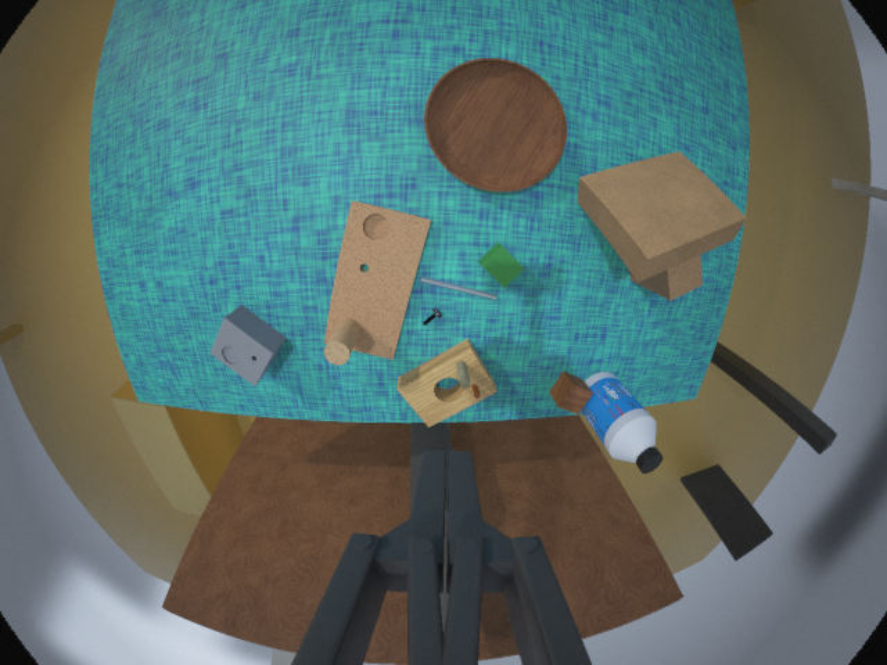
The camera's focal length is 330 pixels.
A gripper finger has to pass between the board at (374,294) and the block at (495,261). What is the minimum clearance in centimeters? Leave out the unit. 6
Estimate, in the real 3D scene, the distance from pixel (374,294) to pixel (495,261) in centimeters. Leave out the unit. 13
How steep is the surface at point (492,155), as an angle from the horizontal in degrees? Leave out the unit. 0
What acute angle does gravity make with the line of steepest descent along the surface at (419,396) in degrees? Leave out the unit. 90
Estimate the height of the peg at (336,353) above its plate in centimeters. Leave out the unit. 6
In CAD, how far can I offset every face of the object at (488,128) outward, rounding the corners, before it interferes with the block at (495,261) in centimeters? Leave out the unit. 5
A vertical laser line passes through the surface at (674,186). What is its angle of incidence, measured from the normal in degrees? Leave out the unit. 52
